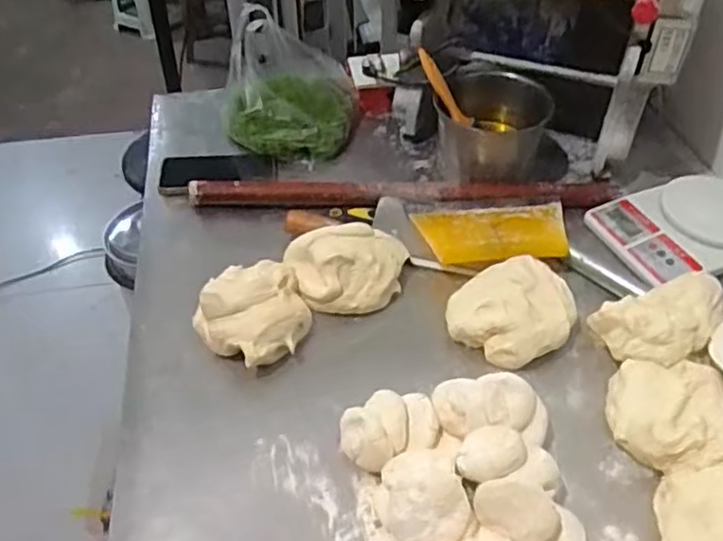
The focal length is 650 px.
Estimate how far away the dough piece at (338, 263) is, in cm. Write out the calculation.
Endpoints: (282, 258), (408, 257)
Physical span ≈ 14.6 cm
Span in the image = √((408 - 282)² + (258 - 257)²) = 126 px
Distance from the camera = focal length × physical span / span in the image = 650 × 14.6 / 126 = 75.3 cm
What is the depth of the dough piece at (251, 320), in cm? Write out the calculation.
Endpoints: (192, 316), (312, 316)
Physical span ≈ 13.2 cm
Span in the image = 312 - 192 = 120 px
Distance from the camera = focal length × physical span / span in the image = 650 × 13.2 / 120 = 71.5 cm
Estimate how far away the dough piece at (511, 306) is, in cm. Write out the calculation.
Endpoints: (453, 340), (566, 282)
Physical span ≈ 13.8 cm
Span in the image = √((566 - 453)² + (340 - 282)²) = 127 px
Distance from the camera = focal length × physical span / span in the image = 650 × 13.8 / 127 = 70.6 cm
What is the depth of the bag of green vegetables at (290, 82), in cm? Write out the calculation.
Endpoints: (260, 5), (260, 155)
Physical span ≈ 21.7 cm
Span in the image = 155 - 5 = 150 px
Distance from the camera = focal length × physical span / span in the image = 650 × 21.7 / 150 = 94.0 cm
